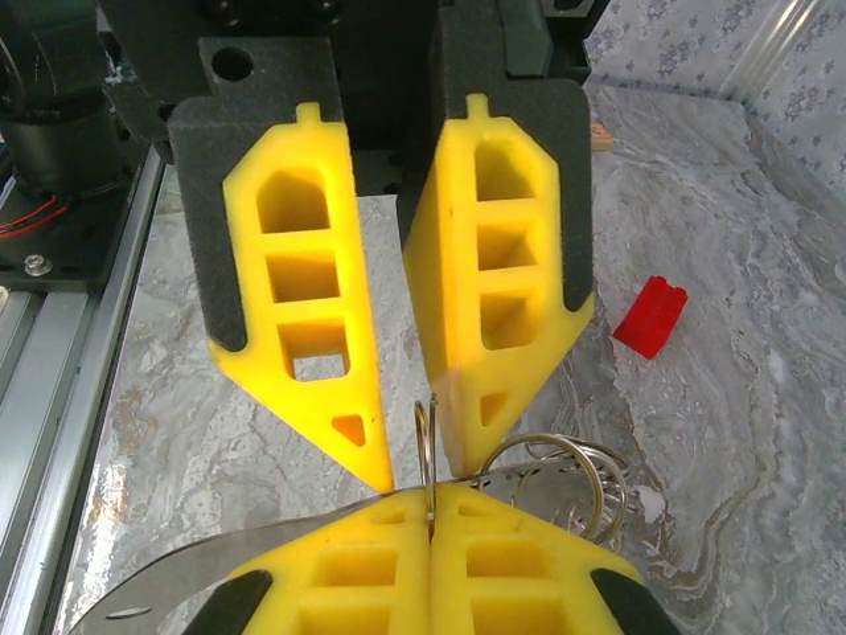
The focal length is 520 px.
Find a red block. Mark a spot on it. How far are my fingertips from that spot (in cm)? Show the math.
Where the fingertips would meet: at (430, 513), depth ≈ 9.3 cm
Red block: at (648, 324), depth ≈ 35.8 cm
Forward = object depth − fingertip depth = 35.8 − 9.3 = 26.5 cm
Right of the fingertips ≈ 15.4 cm
Down from the fingertips ≈ -3.1 cm
Total distance = √(forward² + right² + down²) = √(26.5² + 15.4² + (-3.1)²) = 30.8 cm
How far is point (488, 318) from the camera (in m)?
0.097
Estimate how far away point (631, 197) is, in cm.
49.7
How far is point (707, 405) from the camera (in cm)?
34.7
